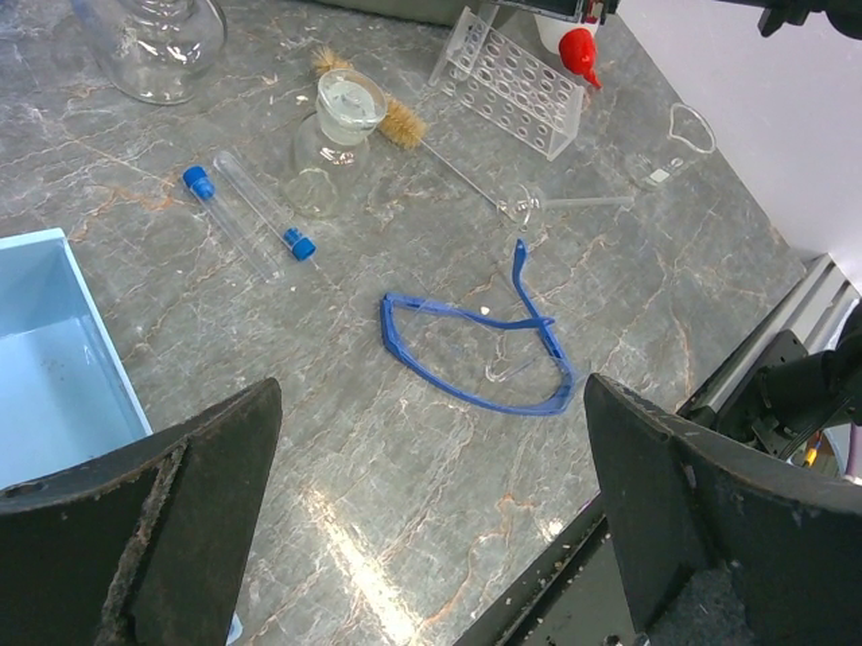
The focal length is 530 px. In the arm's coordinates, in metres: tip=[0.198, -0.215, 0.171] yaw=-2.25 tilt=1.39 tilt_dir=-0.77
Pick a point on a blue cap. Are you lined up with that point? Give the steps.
Blue cap: pixel (195, 178)
Going straight down, the gripper lands at: (303, 489)
Offset right in the picture ≈ -0.087 m
Offset up in the picture ≈ 0.168 m
Picture right, in the arm's axes = (cos(yaw), sin(yaw)) = (cos(-2.25), sin(-2.25)) = (-0.628, -0.778)
Picture up, in the arm's axes = (-sin(yaw), cos(yaw)) = (0.778, -0.628)
Move = offset right * picture right + offset up * picture up = -0.087 * (-0.628, -0.778) + 0.168 * (0.778, -0.628) = (0.185, -0.038) m
Target = tip + move = (0.198, -0.215) + (0.185, -0.038) = (0.383, -0.253) m
Distance to move = sqrt(0.185^2 + (-0.038)^2) = 0.189 m
Lined up (within 0.02 m)? 0.189 >= 0.02, so no
